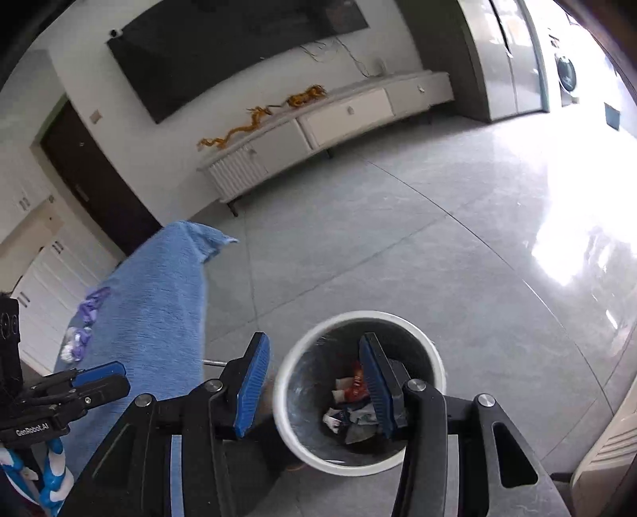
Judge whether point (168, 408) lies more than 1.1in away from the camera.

Yes

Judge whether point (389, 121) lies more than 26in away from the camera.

Yes

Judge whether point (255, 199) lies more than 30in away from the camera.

Yes

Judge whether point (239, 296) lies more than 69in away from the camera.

No

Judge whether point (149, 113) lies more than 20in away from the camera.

Yes

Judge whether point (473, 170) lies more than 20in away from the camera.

Yes

